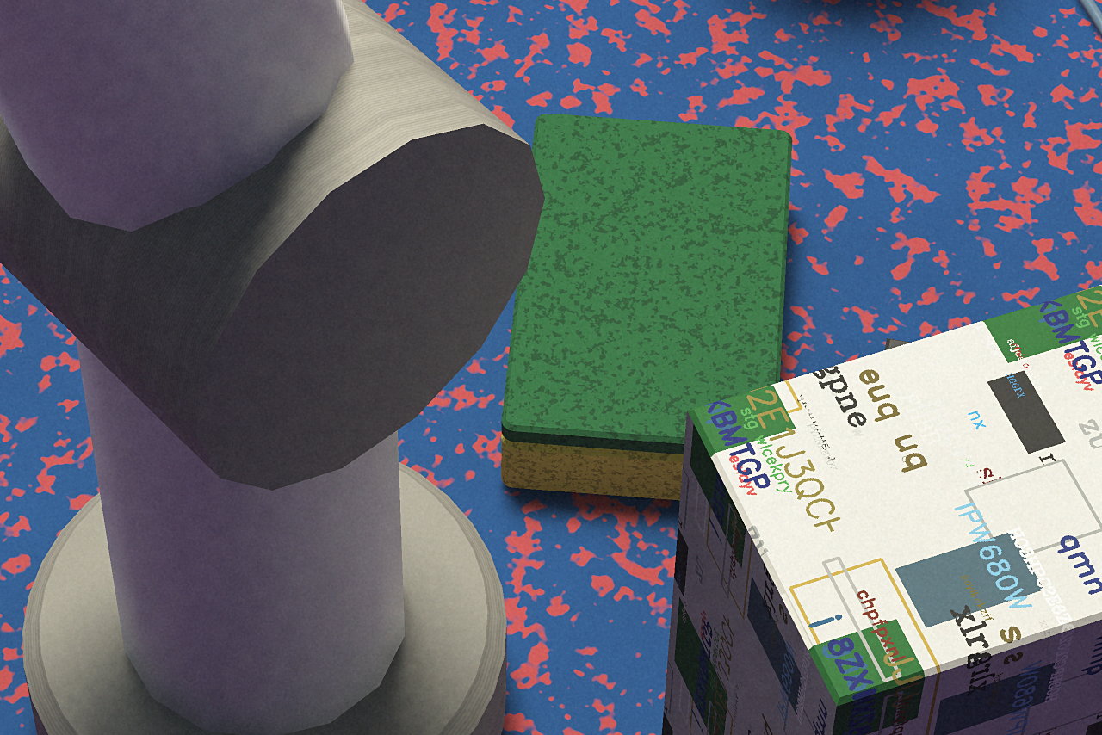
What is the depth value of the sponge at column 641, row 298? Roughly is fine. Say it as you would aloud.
Seven hundred eighty-three millimetres.
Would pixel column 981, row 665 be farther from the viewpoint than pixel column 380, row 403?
No.
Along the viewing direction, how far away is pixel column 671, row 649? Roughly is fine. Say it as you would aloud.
Five hundred ninety-five millimetres.
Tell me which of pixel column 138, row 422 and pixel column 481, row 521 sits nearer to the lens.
Pixel column 138, row 422.
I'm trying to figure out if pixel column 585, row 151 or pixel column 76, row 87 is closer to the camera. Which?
Pixel column 76, row 87.
